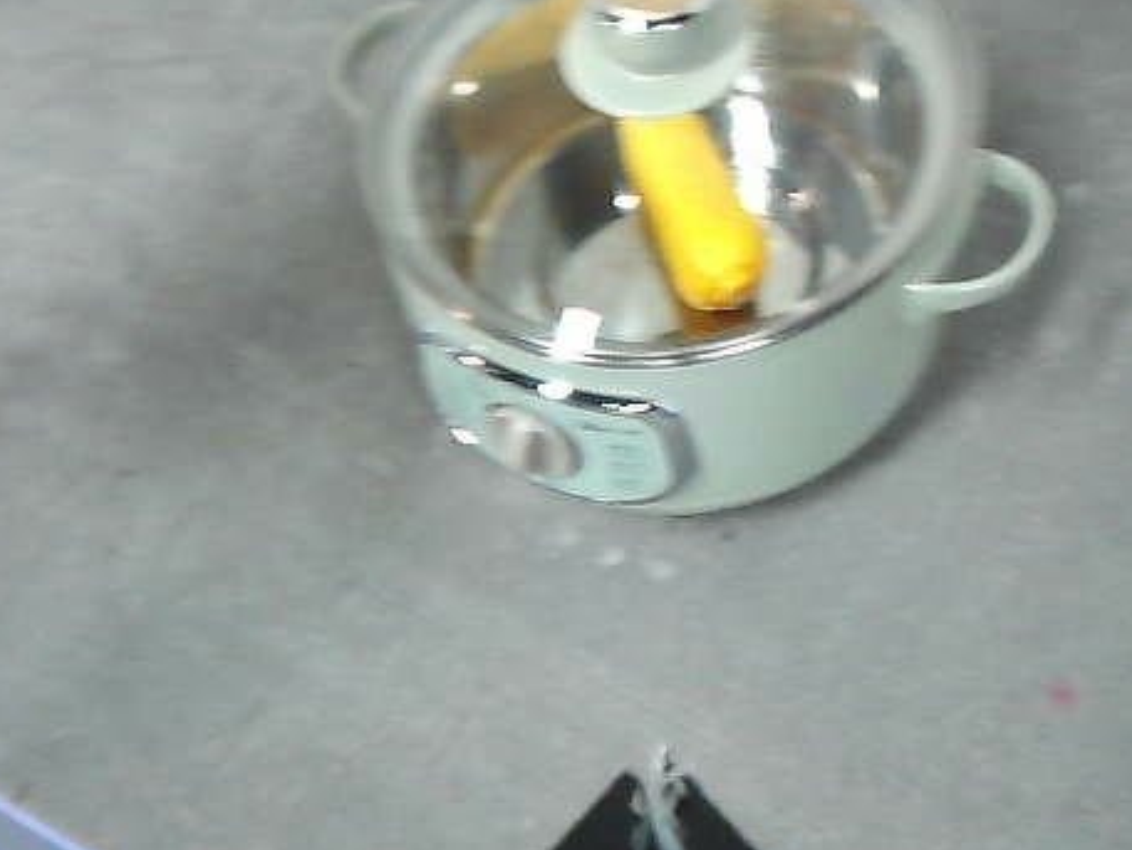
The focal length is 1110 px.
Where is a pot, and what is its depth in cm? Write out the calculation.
Location: (570, 368)
Edges: (385, 251), (1041, 251)
Size in pixels = 1041 − 385 = 656 px
Actual size ≈ 24.7 cm
Distance = focal length × actual size / size in pixels = 1110 × 24.7 / 656 = 41.8 cm
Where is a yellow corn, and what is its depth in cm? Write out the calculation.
Location: (707, 236)
Edges: (649, 225), (735, 192)
Size in pixels = √((735 − 649)² + (225 − 192)²) = 92 px
Actual size ≈ 3.9 cm
Distance = focal length × actual size / size in pixels = 1110 × 3.9 / 92 = 47.1 cm
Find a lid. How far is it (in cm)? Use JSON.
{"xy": [635, 177], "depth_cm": 48.5}
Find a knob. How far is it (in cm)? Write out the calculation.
Location: (526, 442)
Edges: (485, 422), (576, 468)
Size in pixels = √((576 − 485)² + (468 − 422)²) = 102 px
Actual size ≈ 4.0 cm
Distance = focal length × actual size / size in pixels = 1110 × 4.0 / 102 = 43.5 cm
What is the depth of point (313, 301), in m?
0.578
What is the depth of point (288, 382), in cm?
55.9
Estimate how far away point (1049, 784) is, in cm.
45.2
